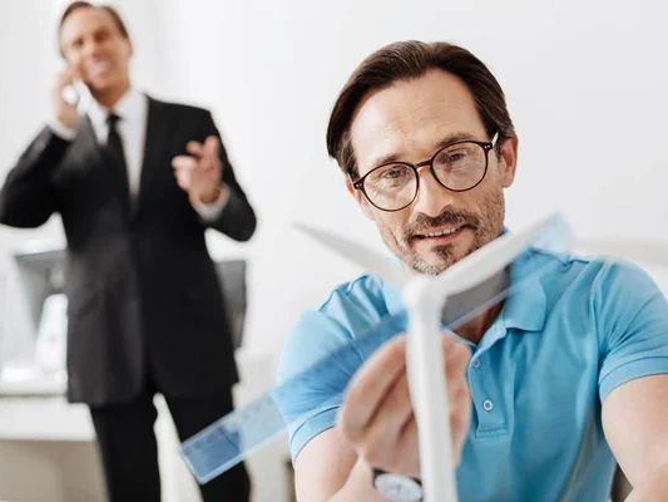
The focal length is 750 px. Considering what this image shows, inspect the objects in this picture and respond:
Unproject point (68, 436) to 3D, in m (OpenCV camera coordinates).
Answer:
(-0.84, 0.58, 2.39)

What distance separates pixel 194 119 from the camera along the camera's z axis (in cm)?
165

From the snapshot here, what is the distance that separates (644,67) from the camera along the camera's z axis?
2349 mm

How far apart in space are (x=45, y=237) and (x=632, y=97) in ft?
7.94

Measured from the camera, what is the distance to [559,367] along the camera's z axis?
77cm

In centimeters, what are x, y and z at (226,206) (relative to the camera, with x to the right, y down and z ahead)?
(-22, -9, 154)

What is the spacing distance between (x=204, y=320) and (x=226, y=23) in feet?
5.22

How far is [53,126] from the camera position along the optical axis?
63.1 inches

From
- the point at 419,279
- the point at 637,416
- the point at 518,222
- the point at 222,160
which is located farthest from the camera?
the point at 518,222

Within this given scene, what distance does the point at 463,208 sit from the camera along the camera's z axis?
802 mm

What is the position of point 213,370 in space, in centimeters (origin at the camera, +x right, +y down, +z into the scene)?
(-26, 26, 165)

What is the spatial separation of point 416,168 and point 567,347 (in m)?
0.24

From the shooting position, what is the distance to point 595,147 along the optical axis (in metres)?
2.38

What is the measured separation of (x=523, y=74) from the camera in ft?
7.55

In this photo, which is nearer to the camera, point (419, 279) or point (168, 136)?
point (419, 279)

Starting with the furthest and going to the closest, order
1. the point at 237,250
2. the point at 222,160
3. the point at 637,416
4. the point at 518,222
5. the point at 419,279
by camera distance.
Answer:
the point at 237,250 > the point at 518,222 > the point at 222,160 > the point at 637,416 > the point at 419,279

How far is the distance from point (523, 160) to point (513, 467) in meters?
1.66

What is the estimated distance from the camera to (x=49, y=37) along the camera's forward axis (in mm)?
3272

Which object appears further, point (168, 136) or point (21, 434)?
point (21, 434)

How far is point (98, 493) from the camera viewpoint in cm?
285

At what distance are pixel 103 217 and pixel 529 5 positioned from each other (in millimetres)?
1505

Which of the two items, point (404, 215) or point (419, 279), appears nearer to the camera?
point (419, 279)

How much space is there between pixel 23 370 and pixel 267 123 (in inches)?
50.1
